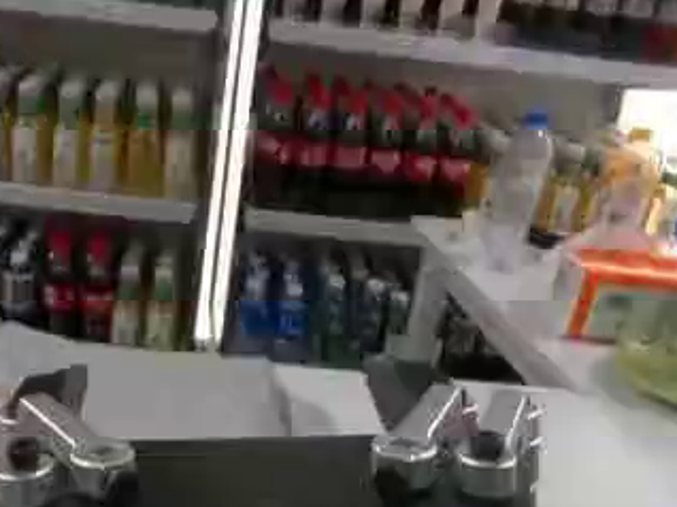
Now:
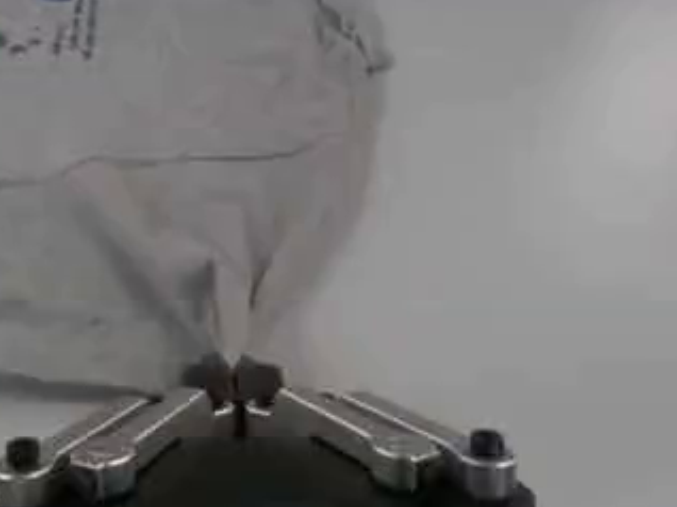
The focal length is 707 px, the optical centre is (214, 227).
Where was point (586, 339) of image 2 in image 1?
out of view
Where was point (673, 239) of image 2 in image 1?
out of view
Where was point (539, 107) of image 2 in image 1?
out of view
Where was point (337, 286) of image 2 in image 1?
out of view
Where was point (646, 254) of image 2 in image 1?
out of view
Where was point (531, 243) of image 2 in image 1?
out of view
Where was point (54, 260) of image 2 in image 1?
out of view
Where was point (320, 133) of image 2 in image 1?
out of view
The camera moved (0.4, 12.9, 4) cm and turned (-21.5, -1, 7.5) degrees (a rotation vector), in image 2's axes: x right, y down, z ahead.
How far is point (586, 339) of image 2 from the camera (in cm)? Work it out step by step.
Same point in image 1: out of view, so can't triangulate
Estimated depth: about 24.2 cm
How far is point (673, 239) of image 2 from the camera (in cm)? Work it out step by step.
Same point in image 1: out of view, so can't triangulate
Estimated depth: about 28.4 cm
